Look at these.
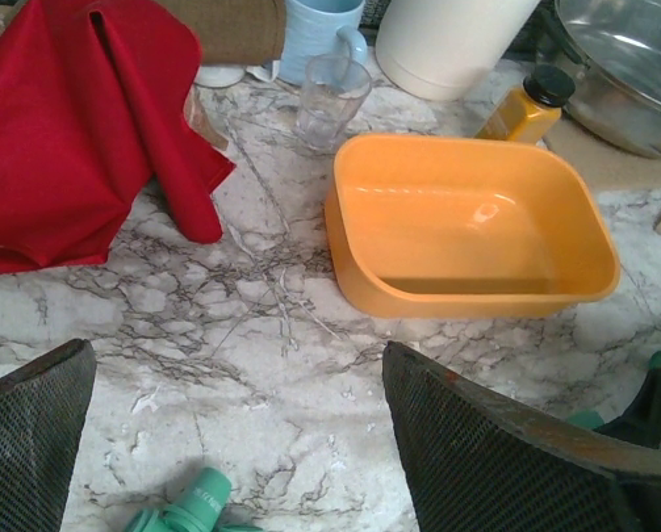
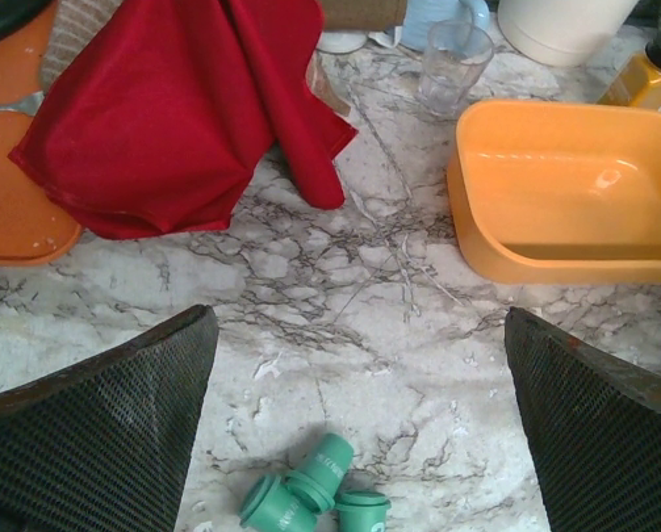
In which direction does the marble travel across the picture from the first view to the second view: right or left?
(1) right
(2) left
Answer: 1
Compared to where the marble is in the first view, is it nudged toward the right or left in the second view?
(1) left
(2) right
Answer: 2
